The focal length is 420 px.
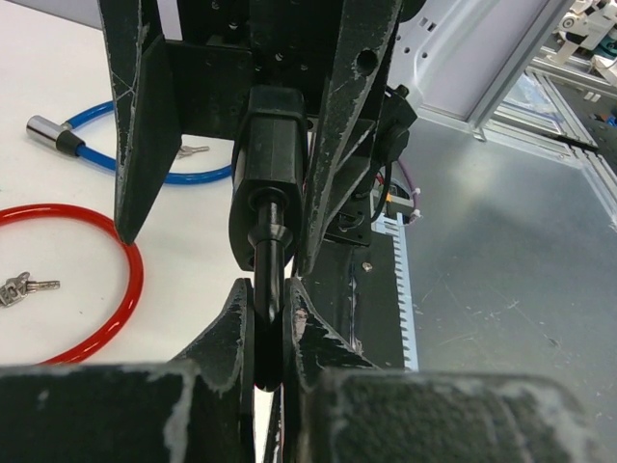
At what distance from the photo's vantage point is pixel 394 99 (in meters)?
0.42

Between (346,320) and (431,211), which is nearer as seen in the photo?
(346,320)

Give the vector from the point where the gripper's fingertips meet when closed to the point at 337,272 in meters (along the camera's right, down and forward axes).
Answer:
(0.044, 0.024, 0.300)

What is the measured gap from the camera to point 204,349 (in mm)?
83

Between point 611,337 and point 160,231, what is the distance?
0.53 metres

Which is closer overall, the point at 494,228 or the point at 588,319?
the point at 588,319

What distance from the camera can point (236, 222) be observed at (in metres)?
0.14

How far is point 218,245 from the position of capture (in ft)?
1.40

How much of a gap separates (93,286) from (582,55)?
1.38 m

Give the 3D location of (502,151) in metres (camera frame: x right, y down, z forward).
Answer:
(0.339, -0.139, 0.756)

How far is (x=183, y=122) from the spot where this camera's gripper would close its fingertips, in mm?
110

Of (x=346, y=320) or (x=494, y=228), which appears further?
(x=494, y=228)

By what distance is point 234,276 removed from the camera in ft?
1.34

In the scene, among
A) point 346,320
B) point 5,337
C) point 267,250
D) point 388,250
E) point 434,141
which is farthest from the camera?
point 434,141

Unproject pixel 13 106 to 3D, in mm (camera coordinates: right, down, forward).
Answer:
(-349, -148, 465)

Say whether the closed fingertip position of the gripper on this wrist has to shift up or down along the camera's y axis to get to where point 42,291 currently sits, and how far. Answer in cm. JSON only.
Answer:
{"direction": "down", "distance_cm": 3.2}

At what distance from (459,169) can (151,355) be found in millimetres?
535

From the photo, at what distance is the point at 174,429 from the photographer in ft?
0.10

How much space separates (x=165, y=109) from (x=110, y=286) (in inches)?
8.95

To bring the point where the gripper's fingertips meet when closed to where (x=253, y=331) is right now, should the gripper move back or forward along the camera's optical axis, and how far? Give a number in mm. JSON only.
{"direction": "back", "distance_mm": 55}

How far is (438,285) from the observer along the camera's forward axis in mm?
485

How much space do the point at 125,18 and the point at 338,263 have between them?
1.118 ft

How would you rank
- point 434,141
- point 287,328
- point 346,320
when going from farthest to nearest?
1. point 434,141
2. point 346,320
3. point 287,328

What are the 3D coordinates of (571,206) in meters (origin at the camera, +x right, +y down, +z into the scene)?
(0.418, -0.039, 0.696)

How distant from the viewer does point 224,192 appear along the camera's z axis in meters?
0.48

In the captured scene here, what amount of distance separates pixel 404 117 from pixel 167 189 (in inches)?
10.47

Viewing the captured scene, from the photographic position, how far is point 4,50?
0.53 meters
